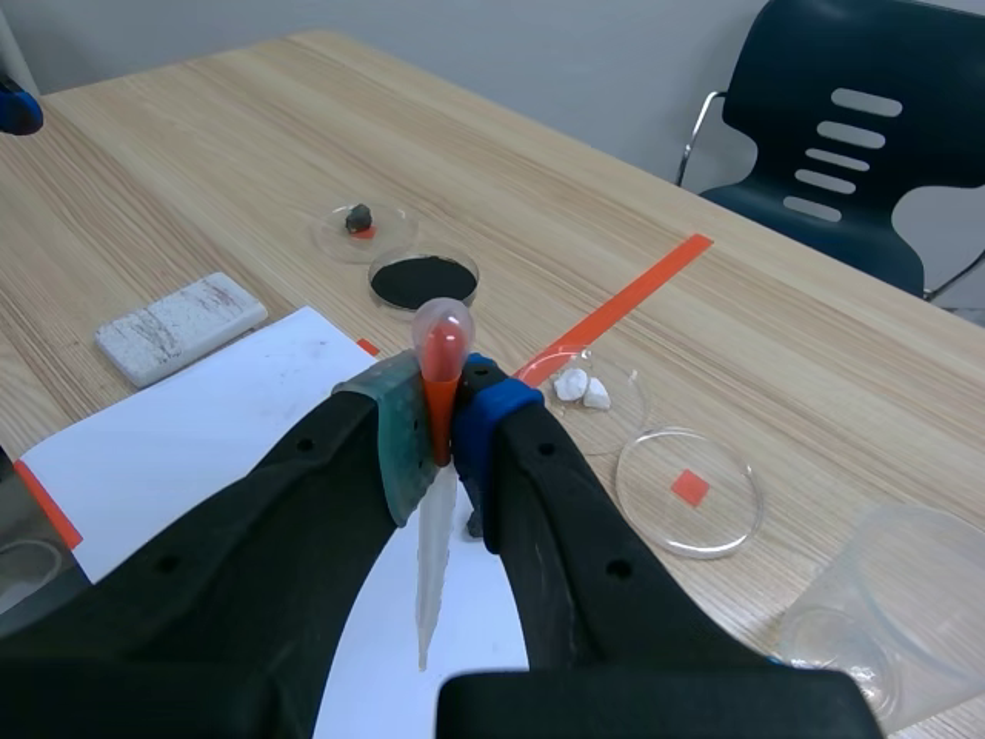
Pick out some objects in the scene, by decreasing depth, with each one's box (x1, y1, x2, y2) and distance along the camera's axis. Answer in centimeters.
dark green chair: [677, 0, 985, 300]; 101.4 cm
clear petri dish: [312, 199, 419, 263]; 55.4 cm
black stone: [345, 203, 372, 234]; 53.2 cm
clear petri dish: [368, 242, 480, 320]; 50.0 cm
white eraser block: [95, 273, 268, 388]; 41.8 cm
white chunk: [554, 368, 589, 402]; 41.8 cm
white chunk: [583, 377, 611, 410]; 41.6 cm
clear petri dish: [517, 346, 648, 456]; 40.9 cm
clear petri dish: [616, 426, 765, 559]; 38.0 cm
white paper sheet: [23, 308, 526, 739]; 36.0 cm
clear petri dish: [0, 539, 62, 614]; 33.3 cm
clear plastic cup: [779, 505, 985, 733]; 27.5 cm

